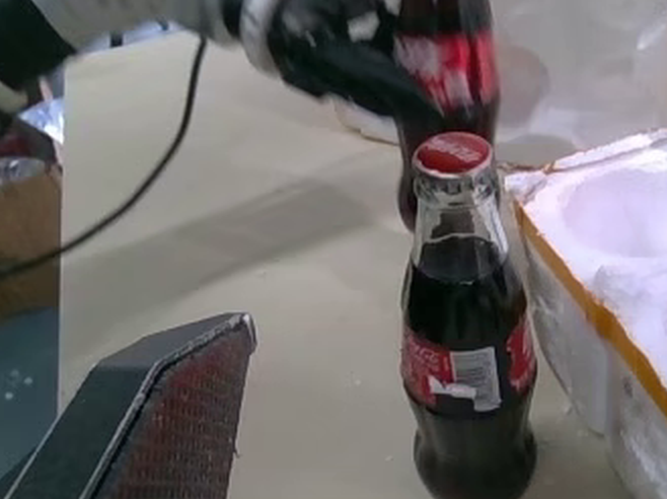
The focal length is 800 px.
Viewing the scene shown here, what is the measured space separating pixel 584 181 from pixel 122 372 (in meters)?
0.337

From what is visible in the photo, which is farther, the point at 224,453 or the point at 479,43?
the point at 479,43

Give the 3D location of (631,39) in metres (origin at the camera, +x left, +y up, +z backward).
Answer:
(-0.175, 0.124, -0.459)

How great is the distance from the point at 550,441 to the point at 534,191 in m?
0.121

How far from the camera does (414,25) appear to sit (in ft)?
1.230

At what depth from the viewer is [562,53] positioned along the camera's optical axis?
0.486 m

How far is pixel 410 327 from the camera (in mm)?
300

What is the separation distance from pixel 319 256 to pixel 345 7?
0.174 m

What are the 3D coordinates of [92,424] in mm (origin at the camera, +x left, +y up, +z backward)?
(20, -15, -69)

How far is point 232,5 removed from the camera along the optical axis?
1.406 feet

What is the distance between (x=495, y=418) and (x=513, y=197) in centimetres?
11.9

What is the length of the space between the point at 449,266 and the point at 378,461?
146 mm

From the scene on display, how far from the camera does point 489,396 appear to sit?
0.981ft

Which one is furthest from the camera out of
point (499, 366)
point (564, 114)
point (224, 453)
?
point (564, 114)

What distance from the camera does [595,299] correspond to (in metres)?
0.312

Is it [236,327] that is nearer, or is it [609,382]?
[236,327]

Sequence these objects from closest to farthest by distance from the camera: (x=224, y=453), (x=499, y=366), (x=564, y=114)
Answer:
(x=224, y=453) < (x=499, y=366) < (x=564, y=114)

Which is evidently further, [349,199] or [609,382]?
[349,199]

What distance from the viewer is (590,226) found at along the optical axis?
1.196ft

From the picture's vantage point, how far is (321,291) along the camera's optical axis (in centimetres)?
49.8

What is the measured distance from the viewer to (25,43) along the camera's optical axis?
44.8cm

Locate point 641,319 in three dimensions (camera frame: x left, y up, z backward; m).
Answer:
(-0.120, -0.027, -0.299)

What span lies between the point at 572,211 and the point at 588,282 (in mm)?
60
